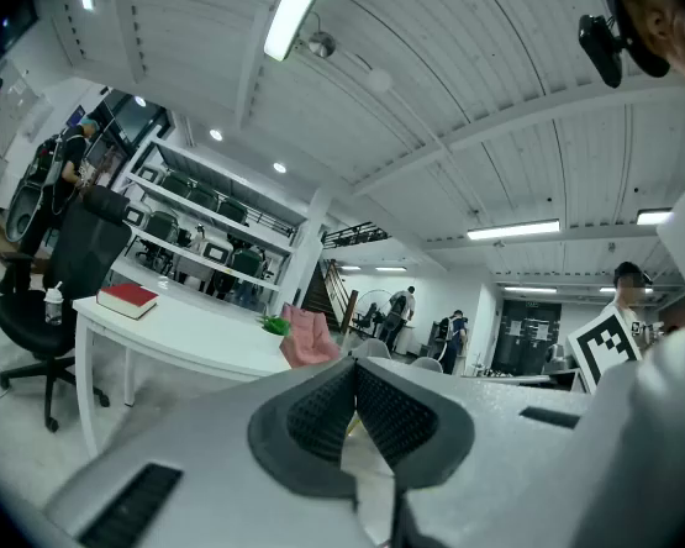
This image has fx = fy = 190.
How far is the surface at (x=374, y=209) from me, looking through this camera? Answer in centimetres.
~302cm
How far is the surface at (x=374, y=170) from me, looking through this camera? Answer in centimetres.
~231cm
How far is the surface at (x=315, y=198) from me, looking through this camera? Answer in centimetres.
~260cm
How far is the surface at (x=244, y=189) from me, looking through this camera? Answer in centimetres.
~175cm
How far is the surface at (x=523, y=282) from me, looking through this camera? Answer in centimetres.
~324cm
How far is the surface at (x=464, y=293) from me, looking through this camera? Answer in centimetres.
~372cm
